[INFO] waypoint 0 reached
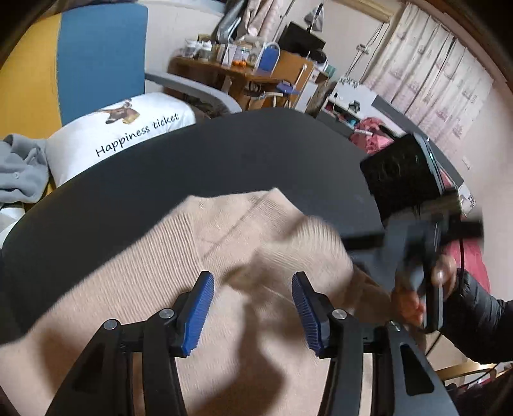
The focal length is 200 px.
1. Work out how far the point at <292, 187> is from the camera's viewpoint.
Approx. 34.4 cm.
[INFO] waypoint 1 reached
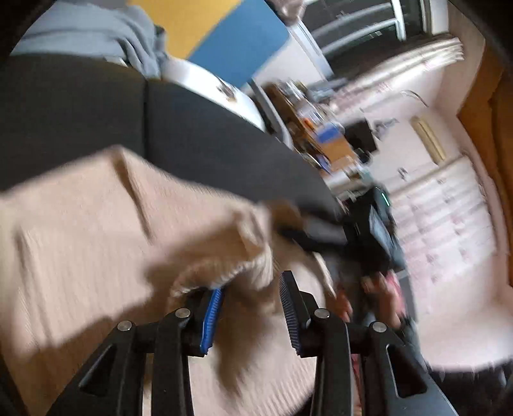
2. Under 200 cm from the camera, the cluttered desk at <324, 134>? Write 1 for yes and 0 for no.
1
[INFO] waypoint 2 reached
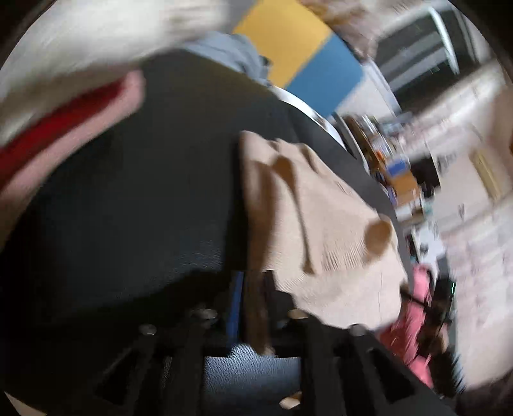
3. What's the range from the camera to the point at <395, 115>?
Approx. 124.8 cm.
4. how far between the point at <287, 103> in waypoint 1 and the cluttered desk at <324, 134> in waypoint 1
Approx. 42.1 cm.
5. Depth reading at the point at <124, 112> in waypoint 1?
Approx. 19.9 cm.
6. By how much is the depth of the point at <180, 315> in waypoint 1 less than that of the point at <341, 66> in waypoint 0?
176.2 cm.
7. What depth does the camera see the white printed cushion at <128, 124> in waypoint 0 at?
Approx. 40.8 cm.
